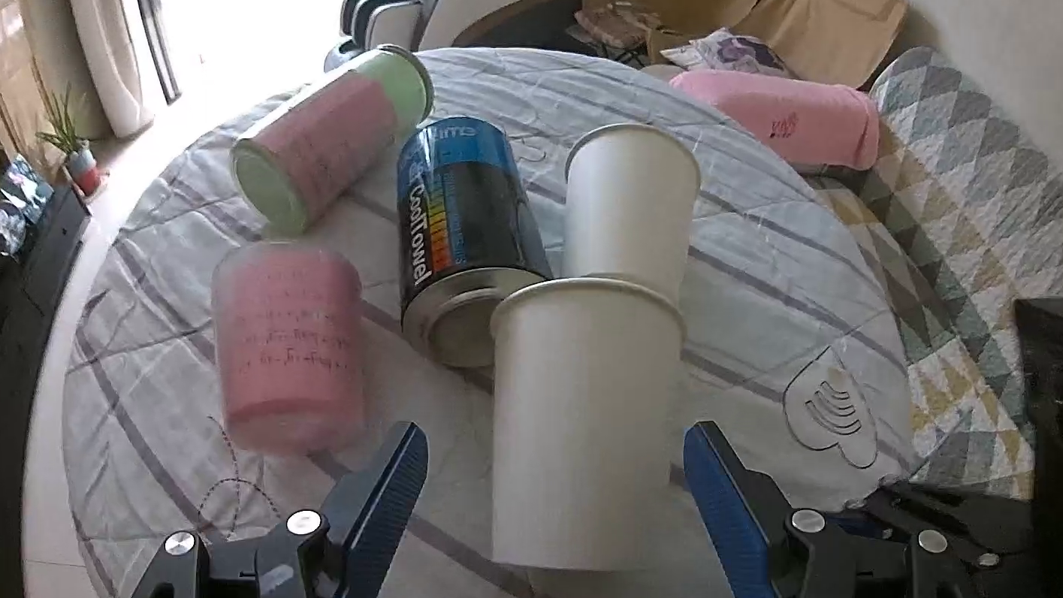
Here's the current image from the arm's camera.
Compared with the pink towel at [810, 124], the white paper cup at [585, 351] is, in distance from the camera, closer.
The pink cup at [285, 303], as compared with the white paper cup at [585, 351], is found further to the left in the image.
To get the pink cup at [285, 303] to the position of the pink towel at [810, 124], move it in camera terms 25.4 inches to the right, 15.4 inches up and 26.5 inches forward.
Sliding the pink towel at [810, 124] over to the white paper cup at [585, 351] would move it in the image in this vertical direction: down.
